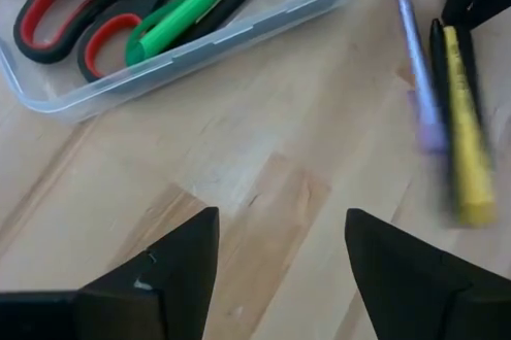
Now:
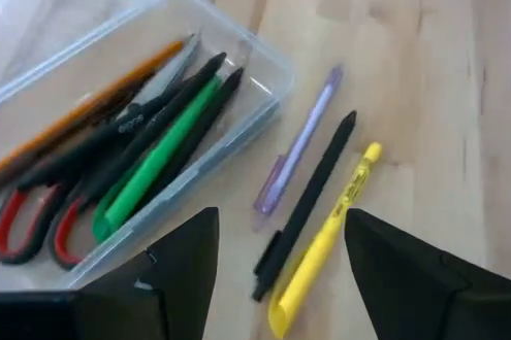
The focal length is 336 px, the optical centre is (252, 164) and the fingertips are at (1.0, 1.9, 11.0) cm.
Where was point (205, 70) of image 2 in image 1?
out of view
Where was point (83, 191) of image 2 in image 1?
[122, 8]
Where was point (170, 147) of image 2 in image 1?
out of view
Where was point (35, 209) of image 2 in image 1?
[68, 13]
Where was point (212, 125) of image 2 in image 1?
out of view
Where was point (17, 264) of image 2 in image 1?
[41, 62]
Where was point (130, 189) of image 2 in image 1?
[170, 21]
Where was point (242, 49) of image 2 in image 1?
out of view
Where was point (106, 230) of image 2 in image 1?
[139, 55]
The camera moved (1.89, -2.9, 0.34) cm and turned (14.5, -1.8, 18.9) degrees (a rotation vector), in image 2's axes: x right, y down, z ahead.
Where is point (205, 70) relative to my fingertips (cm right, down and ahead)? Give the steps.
In image 1: out of view, so can't triangulate
Depth by eye: about 25.5 cm
Right of the camera = (x - centre x) * depth / focal length = (205 - 252) * 25.5 / 336 = -3.6 cm
Down from the camera = (y - centre y) * depth / focal length = (70 - 164) * 25.5 / 336 = -7.1 cm
Offset = (right, down, depth) - fingertips = (-3.6, -7.1, 25.5) - (1.0, 1.9, 11.0) = (-4.6, -9.0, 14.5) cm
Between the fingers? no
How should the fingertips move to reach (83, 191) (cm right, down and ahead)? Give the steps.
In image 1: (122, 8)
Lens distortion: small
With the camera's turn undone = (122, 8) rotated by (-14.5, 1.8, -18.9) degrees = (115, 146)
Disparity in y = 146 - 191 = -45 px
Pixels from centre = 146 - 164 = -18 px
Depth = (focal length * move down - pixels from centre * move ahead) / disparity = (336 * (-2.9) - (-18) * 0.34) / (-45) = (-974.4 - (-6.12)) / (-45) = -968.28 / (-45) = 21.5 cm
Right of the camera: about -11.0 cm
Down from the camera: about 1.7 cm
Offset = (right, down, depth) - fingertips = (-11.0, 1.7, 21.5) - (1.0, 1.9, 11.0) = (-12.0, -0.2, 10.5) cm
Between the fingers? no
